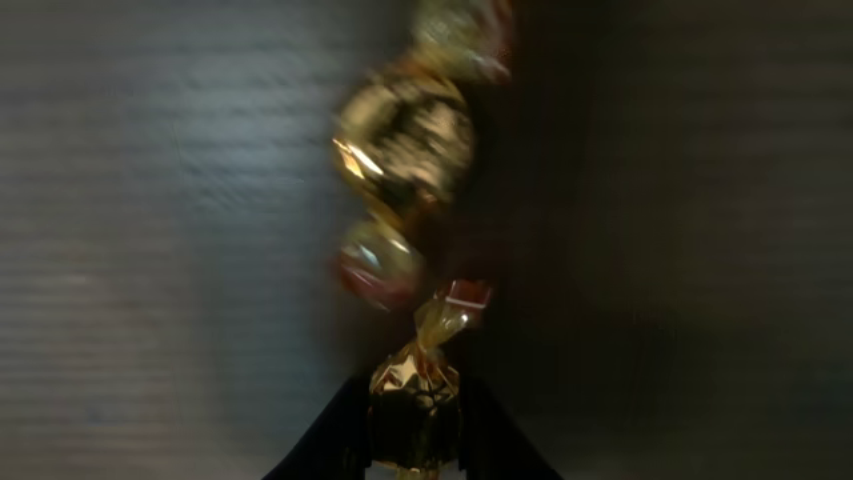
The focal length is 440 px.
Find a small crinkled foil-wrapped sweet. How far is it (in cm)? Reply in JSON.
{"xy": [416, 415], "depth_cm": 8.1}
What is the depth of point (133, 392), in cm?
9.8
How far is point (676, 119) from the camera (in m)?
0.08
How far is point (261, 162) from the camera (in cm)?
8.2
